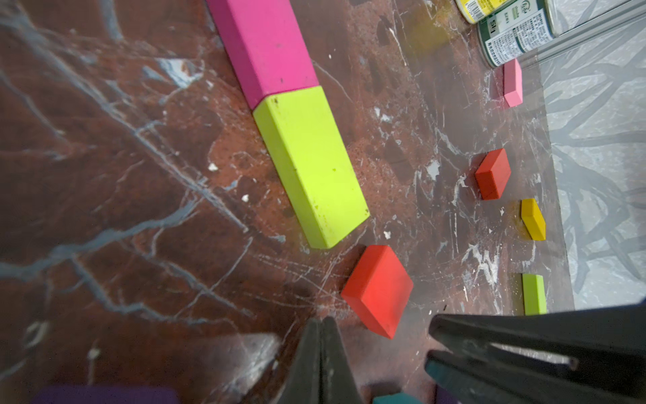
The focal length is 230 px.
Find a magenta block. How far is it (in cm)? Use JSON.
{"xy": [261, 37], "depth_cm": 8.3}
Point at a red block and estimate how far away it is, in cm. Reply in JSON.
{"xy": [378, 288], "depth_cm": 10.6}
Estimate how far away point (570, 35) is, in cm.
55.6
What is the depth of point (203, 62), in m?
0.084
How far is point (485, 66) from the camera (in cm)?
29.0
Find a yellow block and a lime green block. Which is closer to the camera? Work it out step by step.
Yellow block: at (530, 212), depth ≈ 30.7 cm
Lime green block: at (294, 120), depth ≈ 8.8 cm
Compare the depths: 8.8 < 30.7
Closer: lime green block
